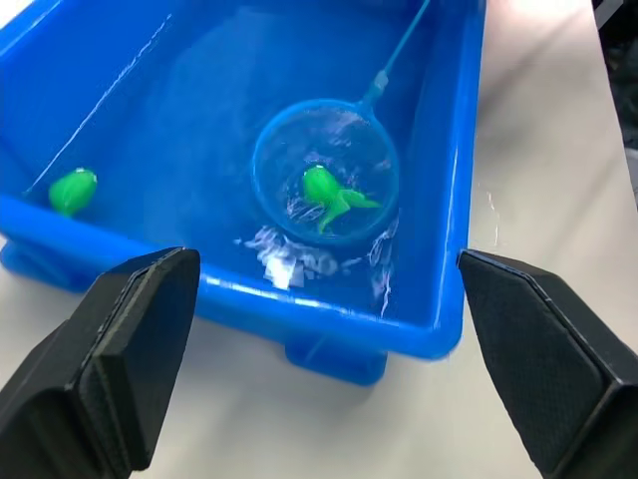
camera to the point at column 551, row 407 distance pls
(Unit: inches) About 2.6 inches.
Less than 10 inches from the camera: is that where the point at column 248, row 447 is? yes
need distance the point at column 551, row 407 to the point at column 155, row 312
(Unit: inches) Around 2.8 inches.
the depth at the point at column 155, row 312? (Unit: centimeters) 6.9 centimeters from the camera.
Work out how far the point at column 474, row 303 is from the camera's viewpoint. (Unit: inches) About 3.6 inches.
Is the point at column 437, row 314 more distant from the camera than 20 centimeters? no
